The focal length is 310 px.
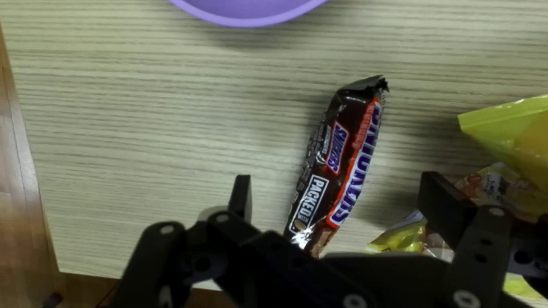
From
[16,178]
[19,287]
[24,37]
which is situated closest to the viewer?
[24,37]

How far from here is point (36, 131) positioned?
0.208 m

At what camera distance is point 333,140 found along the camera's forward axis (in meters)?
0.165

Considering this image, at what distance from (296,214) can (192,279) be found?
87 millimetres

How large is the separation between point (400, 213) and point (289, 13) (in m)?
0.139

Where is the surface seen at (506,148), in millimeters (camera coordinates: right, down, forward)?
(99, -1, 134)

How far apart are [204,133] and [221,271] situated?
0.344 ft

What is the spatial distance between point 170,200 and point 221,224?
0.120 metres

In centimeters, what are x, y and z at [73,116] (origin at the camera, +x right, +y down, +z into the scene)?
(-13.1, -2.2, 20.1)

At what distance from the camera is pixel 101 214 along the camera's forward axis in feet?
0.740

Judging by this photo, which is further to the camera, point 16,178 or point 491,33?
point 16,178

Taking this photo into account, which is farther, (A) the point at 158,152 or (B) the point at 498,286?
(A) the point at 158,152

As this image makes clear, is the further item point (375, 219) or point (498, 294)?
point (375, 219)

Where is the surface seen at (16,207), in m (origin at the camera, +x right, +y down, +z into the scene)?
(-0.988, 0.218, 1.186)

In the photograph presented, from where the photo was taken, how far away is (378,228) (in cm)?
20.5

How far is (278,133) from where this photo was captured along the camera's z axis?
0.190 meters

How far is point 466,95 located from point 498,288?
12.9cm

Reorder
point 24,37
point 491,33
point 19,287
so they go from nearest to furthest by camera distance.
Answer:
point 491,33 → point 24,37 → point 19,287

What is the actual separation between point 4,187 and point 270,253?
147.2cm

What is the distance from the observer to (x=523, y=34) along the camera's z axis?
0.159m

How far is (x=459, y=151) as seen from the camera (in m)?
0.182

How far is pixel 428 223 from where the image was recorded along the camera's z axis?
164mm

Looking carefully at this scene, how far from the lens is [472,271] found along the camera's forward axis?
77 millimetres
